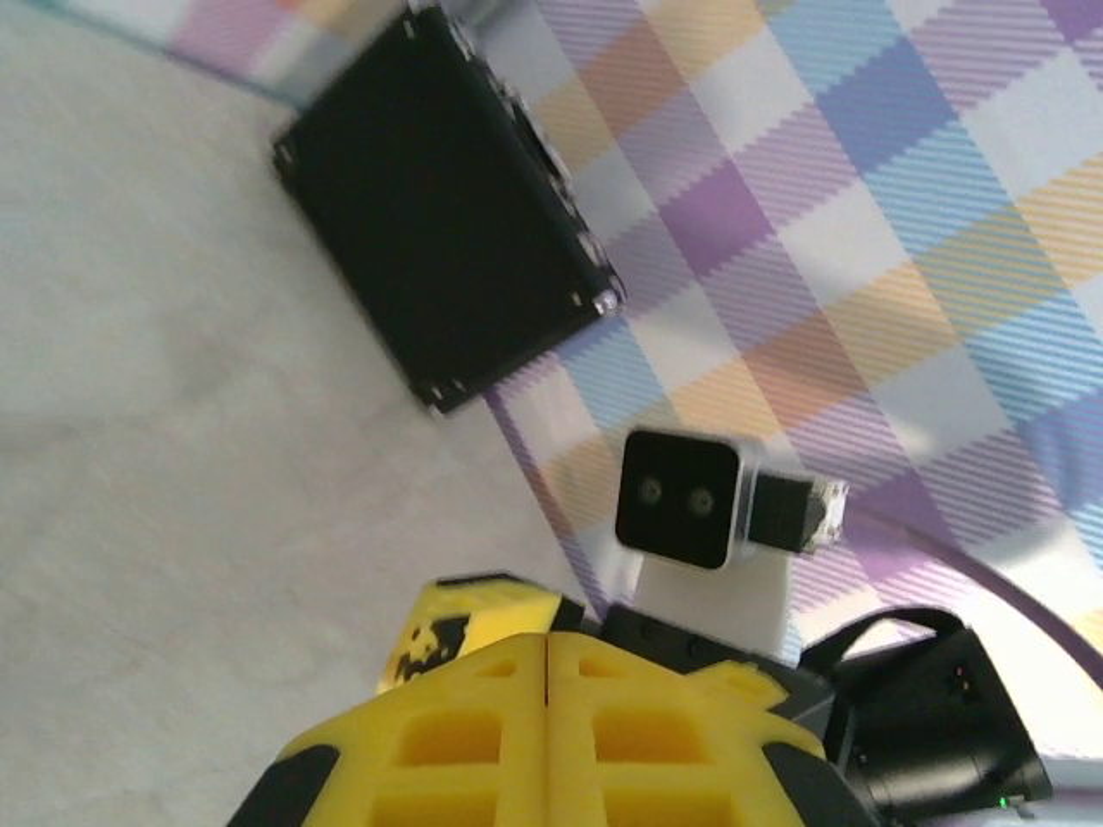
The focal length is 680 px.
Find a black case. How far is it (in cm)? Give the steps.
Position in the image: (423, 176)
Opposite edges: (352, 64), (535, 356)
Size in pixels = √((535 - 352)² + (356 - 64)²) = 345 px
True size ≈ 28.7 cm
Distance = focal length × true size / size in pixels = 680 × 28.7 / 345 = 56.6 cm
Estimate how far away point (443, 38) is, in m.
0.529
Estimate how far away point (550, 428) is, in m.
0.785
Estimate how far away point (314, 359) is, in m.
0.549
